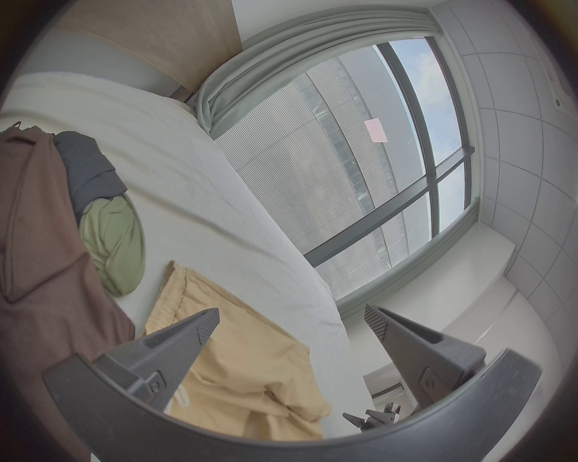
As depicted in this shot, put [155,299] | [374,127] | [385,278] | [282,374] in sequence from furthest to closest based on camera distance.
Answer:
[385,278]
[374,127]
[282,374]
[155,299]

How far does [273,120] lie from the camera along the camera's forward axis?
0.95m

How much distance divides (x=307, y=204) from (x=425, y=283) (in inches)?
72.73

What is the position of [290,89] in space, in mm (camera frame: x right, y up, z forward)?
(13, 988, 856)

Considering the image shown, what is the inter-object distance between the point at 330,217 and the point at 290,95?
103.4cm

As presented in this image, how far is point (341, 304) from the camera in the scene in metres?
1.64

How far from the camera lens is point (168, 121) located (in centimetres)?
42.1

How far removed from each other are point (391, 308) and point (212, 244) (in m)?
2.15

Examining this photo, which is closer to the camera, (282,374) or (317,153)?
(282,374)

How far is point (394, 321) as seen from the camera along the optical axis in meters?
0.06

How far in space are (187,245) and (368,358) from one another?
6.977ft

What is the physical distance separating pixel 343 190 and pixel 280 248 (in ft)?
2.57

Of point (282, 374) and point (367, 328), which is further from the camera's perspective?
point (367, 328)

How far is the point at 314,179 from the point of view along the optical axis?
1.19m

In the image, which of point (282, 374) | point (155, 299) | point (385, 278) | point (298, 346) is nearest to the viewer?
point (155, 299)

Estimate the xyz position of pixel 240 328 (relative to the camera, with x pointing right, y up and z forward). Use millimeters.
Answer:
(-100, -202, 284)

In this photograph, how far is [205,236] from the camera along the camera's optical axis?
0.35 m

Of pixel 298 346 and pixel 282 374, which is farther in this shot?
pixel 298 346

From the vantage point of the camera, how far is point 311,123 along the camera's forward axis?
3.260ft

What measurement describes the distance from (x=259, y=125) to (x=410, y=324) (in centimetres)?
121.8

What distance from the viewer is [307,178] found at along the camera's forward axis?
3.875 ft

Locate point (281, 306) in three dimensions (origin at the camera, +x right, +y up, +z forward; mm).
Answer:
(-24, -250, 486)

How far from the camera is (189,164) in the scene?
447 mm
